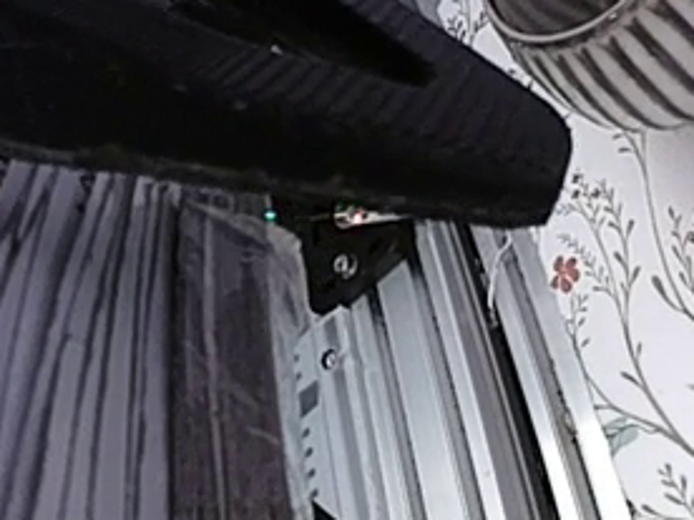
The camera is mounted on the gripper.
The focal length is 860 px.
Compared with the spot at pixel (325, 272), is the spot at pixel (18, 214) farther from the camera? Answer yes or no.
no
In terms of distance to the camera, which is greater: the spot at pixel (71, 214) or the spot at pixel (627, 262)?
the spot at pixel (627, 262)
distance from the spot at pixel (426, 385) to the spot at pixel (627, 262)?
10.6cm
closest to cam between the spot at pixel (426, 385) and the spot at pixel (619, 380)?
the spot at pixel (619, 380)
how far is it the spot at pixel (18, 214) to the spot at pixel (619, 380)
24.7cm
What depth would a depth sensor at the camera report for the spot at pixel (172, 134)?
7.0cm
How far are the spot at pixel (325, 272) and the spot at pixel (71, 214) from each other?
34.5cm
